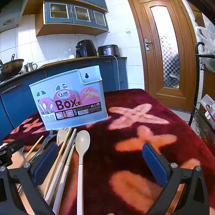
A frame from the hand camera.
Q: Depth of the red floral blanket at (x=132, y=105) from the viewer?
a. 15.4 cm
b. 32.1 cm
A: b
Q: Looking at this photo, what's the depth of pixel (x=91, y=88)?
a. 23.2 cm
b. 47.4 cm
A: a
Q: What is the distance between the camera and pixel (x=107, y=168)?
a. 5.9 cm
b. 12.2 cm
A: b
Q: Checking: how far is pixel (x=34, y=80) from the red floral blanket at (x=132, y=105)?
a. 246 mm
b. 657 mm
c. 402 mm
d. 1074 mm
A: b
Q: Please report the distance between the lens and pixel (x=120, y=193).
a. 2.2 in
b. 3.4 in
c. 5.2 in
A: b
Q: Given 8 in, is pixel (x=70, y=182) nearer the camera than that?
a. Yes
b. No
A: a
